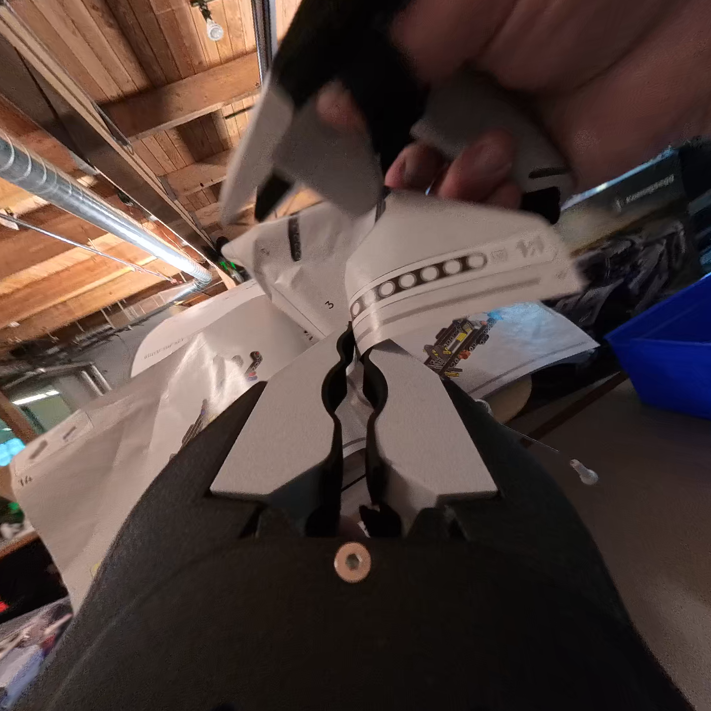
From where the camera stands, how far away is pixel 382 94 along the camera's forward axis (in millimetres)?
103

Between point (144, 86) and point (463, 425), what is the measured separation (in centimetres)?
397.1

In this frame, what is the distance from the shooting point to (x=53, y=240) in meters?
3.609

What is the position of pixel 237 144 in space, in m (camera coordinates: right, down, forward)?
(-1.569, -2.801, 3.955)

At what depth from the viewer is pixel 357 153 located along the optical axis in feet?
0.393

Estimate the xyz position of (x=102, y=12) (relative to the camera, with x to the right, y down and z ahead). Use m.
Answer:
(-1.701, -2.310, 2.008)

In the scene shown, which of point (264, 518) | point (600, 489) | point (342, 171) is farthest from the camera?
point (600, 489)

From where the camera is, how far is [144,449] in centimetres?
23.9

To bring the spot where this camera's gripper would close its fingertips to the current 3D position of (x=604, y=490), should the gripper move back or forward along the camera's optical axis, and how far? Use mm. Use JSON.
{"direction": "forward", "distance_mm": 153}

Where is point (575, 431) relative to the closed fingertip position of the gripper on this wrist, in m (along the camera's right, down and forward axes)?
(0.289, 0.116, 0.241)

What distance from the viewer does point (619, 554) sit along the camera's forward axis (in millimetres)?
250

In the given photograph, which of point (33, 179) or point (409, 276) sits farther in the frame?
point (33, 179)

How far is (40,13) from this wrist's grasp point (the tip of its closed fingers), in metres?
3.365

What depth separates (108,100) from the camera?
8.503 feet

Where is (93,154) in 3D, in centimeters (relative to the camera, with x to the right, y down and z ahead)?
(-159.8, -122.7, 181.9)

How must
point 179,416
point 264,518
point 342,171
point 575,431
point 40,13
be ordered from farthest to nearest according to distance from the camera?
point 40,13 → point 575,431 → point 179,416 → point 342,171 → point 264,518

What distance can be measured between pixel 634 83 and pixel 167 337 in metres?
0.405

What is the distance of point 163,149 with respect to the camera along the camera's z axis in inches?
134.26

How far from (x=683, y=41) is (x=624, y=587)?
326 mm

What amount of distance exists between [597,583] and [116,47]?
12.149 feet

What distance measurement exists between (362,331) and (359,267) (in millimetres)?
28

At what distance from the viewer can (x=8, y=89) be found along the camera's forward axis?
4.038 feet

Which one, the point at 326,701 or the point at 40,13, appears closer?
the point at 326,701

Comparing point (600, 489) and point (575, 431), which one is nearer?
point (600, 489)

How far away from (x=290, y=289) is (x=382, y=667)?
0.164m

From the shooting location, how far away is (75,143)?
1.653 m

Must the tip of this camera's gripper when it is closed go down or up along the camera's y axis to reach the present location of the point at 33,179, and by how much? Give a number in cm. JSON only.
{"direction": "up", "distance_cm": 113.7}
